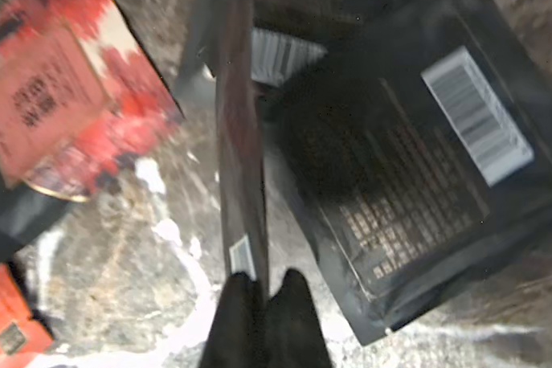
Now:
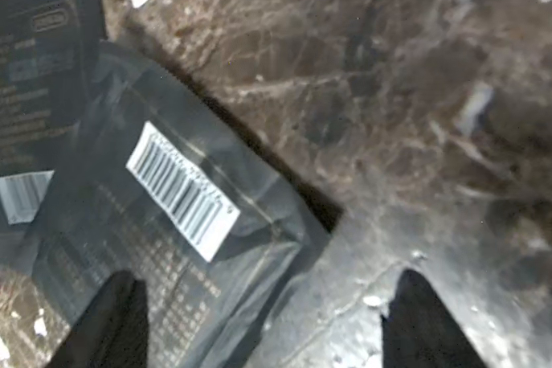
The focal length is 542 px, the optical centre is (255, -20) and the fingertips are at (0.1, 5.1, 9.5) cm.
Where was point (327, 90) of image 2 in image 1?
out of view
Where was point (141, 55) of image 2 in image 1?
out of view
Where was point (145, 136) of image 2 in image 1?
[454, 60]
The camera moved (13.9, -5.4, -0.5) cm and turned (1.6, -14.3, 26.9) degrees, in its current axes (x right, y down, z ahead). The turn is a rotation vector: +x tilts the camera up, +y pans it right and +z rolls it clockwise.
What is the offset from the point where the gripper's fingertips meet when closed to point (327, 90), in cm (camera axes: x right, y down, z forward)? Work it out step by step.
In image 1: out of view, so can't triangulate
Depth by eye ≈ 13.0 cm
Right of the camera ≈ 1.7 cm
Down from the camera ≈ 2.4 cm
From the fingertips = (right, down, depth) - fingertips = (1.7, 2.4, 13.0) - (0.1, 5.1, 9.5) = (1.6, -2.7, 3.5) cm
Would the fingertips close on that exact spot? no
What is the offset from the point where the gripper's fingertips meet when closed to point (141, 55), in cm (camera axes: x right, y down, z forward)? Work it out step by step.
In image 1: out of view, so can't triangulate
Depth by eye ≈ 15.6 cm
Right of the camera ≈ -3.3 cm
Down from the camera ≈ 2.0 cm
From the fingertips = (right, down, depth) - fingertips = (-3.3, 2.0, 15.6) - (0.1, 5.1, 9.5) = (-3.4, -3.1, 6.1) cm
Would the fingertips close on that exact spot? no
